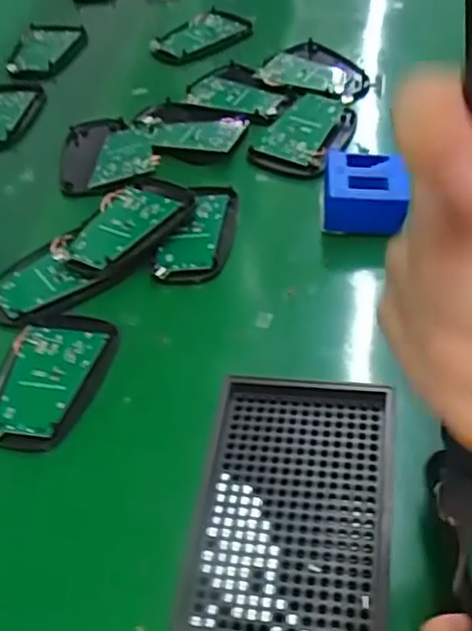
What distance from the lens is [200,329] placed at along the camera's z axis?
402 millimetres

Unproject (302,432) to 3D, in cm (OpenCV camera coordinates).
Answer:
(3.4, 6.1, 32.6)

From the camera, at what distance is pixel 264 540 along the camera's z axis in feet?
0.939

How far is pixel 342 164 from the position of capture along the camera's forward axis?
44.3cm

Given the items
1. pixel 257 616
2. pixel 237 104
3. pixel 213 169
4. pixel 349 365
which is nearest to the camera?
pixel 257 616

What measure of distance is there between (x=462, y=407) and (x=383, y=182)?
0.956ft

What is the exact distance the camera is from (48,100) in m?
0.653

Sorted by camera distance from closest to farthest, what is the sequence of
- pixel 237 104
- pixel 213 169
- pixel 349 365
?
pixel 349 365, pixel 213 169, pixel 237 104

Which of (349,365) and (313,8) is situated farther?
(313,8)

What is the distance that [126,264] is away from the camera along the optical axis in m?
0.432

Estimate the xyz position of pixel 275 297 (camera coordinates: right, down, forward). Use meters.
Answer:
(0.025, -0.010, 0.412)

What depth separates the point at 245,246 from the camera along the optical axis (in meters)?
0.443

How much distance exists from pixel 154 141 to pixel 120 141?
28mm

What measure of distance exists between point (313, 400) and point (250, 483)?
0.189 ft

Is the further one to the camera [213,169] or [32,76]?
[32,76]

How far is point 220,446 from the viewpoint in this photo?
12.74 inches

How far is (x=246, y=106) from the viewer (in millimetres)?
560

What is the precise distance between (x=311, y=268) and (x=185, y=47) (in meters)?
0.310

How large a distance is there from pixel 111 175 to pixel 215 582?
1.089ft

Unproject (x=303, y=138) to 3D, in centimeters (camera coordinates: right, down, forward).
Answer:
(5.3, -13.3, 51.7)

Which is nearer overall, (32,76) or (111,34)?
(32,76)

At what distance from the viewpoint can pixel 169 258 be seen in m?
0.440

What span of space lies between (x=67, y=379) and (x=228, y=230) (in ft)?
0.517
